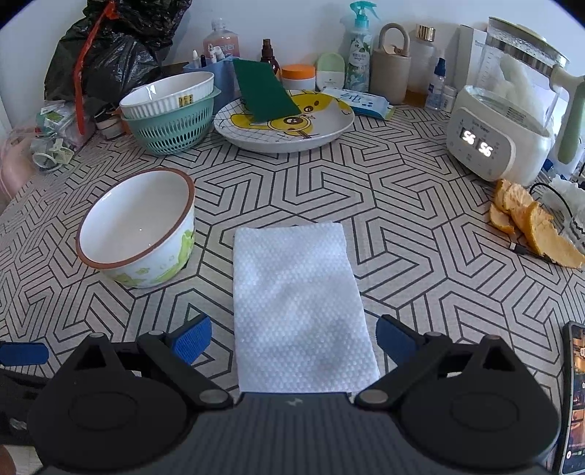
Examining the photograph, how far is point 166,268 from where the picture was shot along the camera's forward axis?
0.638 ft

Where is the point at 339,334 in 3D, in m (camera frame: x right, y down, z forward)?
(0.033, 0.060, 0.194)

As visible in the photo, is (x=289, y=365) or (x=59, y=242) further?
(x=59, y=242)

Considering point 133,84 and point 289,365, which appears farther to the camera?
point 133,84

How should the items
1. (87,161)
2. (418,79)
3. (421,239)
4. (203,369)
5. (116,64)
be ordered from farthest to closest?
1. (418,79)
2. (87,161)
3. (116,64)
4. (421,239)
5. (203,369)

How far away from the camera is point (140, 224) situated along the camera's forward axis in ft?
0.808

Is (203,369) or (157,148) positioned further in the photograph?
(157,148)

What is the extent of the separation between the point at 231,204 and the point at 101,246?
142 mm

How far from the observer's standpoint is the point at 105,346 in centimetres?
7.0

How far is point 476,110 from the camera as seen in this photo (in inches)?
10.10

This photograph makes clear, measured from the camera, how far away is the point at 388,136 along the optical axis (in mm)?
375

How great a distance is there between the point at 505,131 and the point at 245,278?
0.344 m

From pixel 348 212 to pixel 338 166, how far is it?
8.2cm

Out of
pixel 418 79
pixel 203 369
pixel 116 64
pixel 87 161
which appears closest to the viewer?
pixel 203 369

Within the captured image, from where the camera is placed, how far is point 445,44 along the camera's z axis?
369mm

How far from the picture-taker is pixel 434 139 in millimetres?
378

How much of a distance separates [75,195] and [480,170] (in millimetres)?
590

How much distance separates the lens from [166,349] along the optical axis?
77 millimetres

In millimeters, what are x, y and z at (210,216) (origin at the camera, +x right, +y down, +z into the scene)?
(-87, -38, 273)

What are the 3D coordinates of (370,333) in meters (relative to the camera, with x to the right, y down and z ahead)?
(0.058, 0.060, 0.193)

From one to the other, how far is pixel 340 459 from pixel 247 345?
0.160 m

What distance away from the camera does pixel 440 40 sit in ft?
1.186

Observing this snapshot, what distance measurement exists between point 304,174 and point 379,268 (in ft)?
0.486
